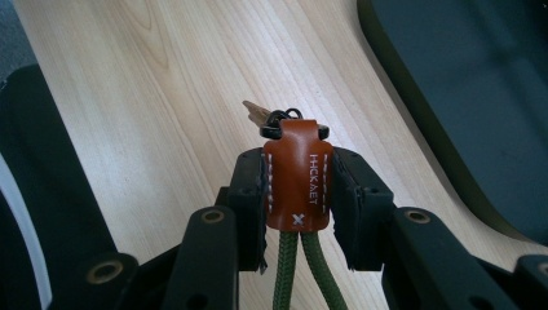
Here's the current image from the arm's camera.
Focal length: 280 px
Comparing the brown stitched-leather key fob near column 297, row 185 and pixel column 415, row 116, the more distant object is pixel column 415, row 116.
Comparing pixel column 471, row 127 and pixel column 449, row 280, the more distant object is pixel column 471, row 127.
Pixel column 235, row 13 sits 249 mm from the camera.
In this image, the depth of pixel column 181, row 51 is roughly 245 mm.
